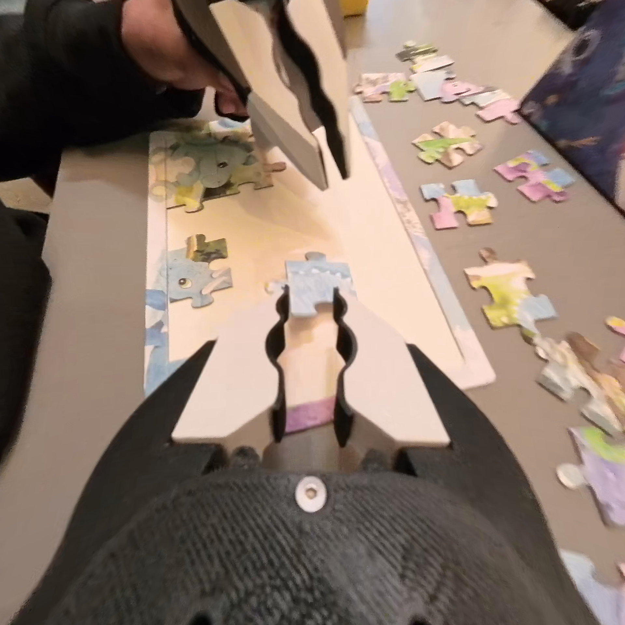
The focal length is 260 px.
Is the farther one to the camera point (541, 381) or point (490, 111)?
point (490, 111)

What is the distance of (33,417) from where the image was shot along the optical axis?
0.533 feet

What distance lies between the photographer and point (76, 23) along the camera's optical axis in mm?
190

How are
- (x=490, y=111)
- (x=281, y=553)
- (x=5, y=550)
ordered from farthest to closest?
(x=490, y=111) > (x=5, y=550) > (x=281, y=553)

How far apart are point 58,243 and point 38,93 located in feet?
0.426

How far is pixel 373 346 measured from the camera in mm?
92

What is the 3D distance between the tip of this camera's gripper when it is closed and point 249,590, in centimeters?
12.7

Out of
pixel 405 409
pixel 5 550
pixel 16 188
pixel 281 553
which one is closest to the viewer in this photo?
pixel 281 553

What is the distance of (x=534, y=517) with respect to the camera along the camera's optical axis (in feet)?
0.165

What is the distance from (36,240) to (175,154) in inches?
5.50

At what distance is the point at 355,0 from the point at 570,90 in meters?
0.281

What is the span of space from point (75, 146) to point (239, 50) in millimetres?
237

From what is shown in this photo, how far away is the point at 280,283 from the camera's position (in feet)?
0.633

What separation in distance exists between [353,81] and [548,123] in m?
0.194

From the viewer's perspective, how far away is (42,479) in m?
0.149

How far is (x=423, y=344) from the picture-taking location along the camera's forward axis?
0.172 metres

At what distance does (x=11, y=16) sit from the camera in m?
0.211

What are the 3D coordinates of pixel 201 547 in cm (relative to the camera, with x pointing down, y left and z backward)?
(3.9, 1.8, -4.3)

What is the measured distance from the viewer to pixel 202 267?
200 mm

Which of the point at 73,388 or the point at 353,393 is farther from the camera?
the point at 73,388

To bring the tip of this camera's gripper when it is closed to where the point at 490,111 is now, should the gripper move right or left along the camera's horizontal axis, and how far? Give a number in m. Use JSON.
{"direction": "right", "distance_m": 0.177}

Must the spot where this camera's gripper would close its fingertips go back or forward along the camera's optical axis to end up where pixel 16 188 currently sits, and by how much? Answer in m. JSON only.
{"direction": "forward", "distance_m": 0.822}

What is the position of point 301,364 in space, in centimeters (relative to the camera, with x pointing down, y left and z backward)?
(3.4, 0.7, -17.0)

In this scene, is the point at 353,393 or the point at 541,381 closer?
the point at 353,393

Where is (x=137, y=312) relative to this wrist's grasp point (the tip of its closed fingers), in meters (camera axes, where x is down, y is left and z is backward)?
(0.015, 0.125, -0.035)

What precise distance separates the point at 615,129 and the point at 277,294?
0.294m

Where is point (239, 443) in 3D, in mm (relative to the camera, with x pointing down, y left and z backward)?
(32, 18, -64)
